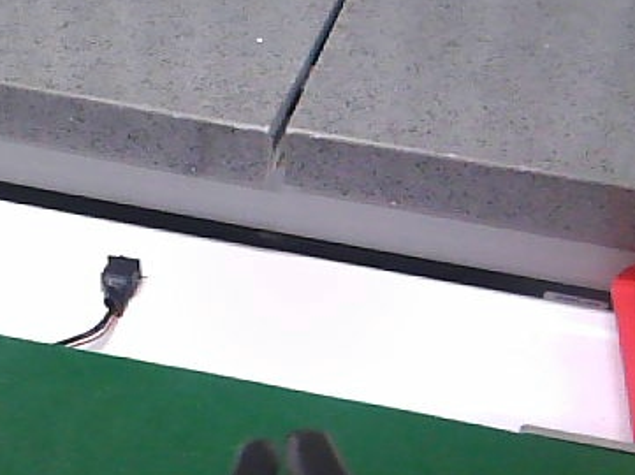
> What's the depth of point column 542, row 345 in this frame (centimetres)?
51.4
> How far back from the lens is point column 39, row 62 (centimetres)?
53.8
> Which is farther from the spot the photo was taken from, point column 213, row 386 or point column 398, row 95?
point column 398, row 95
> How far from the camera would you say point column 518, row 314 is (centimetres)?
53.4
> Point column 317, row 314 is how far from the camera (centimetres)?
51.9
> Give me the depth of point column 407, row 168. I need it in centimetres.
49.7
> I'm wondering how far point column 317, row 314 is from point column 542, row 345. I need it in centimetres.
13.3
